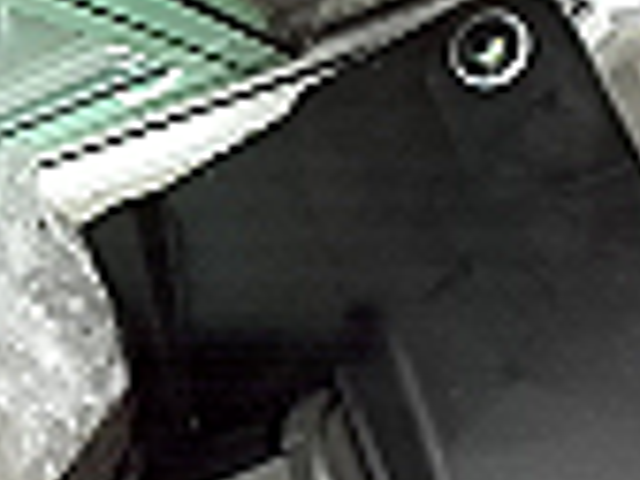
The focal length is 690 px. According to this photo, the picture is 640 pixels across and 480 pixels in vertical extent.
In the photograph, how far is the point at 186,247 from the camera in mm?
623

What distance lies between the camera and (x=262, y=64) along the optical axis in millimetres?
871

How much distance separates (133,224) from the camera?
2.196 ft

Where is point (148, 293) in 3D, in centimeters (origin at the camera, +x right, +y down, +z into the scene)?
(-16.3, 5.0, 64.6)

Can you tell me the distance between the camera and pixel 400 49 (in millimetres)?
522

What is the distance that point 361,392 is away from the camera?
0.494 m

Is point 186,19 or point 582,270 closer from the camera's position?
point 582,270

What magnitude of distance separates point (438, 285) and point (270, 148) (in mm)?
189

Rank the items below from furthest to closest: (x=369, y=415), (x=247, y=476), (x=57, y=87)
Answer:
(x=57, y=87) > (x=369, y=415) > (x=247, y=476)

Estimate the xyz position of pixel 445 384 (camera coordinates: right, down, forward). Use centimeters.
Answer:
(8.4, 9.7, 47.6)

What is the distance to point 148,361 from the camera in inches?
24.81

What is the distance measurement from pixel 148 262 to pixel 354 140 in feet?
0.794

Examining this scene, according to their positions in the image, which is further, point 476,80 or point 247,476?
point 476,80

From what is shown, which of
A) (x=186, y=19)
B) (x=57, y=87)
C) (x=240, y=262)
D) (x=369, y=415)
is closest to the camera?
(x=369, y=415)

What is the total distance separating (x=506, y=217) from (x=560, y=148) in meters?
0.056

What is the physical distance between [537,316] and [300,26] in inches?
21.46

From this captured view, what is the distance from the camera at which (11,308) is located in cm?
40.7

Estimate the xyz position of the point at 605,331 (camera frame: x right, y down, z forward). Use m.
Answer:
(0.174, 0.056, 0.436)

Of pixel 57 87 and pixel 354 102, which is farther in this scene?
pixel 57 87

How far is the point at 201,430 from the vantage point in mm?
571

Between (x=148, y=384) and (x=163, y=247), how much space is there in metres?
0.126

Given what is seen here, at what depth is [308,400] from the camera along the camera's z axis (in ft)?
1.549

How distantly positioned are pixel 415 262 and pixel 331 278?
0.225ft
